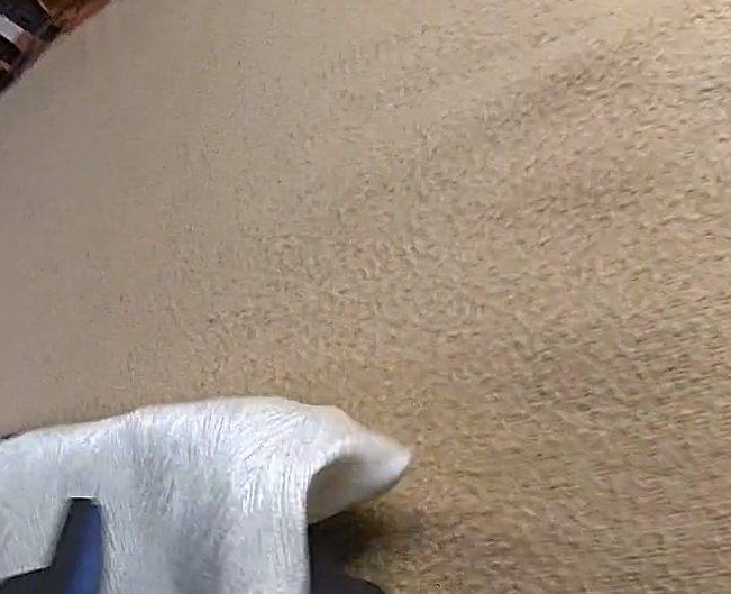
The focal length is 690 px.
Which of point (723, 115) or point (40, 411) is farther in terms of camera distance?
point (40, 411)

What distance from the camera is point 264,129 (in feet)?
0.570

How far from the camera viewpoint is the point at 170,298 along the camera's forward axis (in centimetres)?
17.0

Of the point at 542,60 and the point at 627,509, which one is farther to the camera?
the point at 542,60

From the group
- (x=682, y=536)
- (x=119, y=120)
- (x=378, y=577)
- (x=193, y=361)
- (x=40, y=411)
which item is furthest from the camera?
(x=119, y=120)

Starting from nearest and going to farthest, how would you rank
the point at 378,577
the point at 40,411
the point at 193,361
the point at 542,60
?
the point at 378,577, the point at 542,60, the point at 193,361, the point at 40,411

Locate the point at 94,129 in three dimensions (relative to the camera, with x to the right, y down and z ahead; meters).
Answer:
(-0.099, -0.065, 0.242)

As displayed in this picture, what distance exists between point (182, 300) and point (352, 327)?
5.4 cm

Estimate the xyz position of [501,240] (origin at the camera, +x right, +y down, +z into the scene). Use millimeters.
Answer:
(24, -10, 121)

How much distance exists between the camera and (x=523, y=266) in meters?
0.116

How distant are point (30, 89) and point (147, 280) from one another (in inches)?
8.19

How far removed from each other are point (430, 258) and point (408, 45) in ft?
0.189

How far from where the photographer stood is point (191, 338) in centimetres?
15.8

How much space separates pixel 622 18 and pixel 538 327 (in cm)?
6.5

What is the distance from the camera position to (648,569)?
0.278ft

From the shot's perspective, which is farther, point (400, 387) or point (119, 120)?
point (119, 120)

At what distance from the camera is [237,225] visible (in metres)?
0.166

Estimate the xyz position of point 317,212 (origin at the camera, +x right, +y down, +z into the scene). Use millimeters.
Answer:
(-10, -18, 151)

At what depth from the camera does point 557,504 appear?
0.097 meters

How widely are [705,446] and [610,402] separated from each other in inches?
0.66

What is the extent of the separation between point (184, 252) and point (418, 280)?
7.3 centimetres

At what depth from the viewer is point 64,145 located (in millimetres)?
257

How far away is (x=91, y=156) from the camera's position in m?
0.234
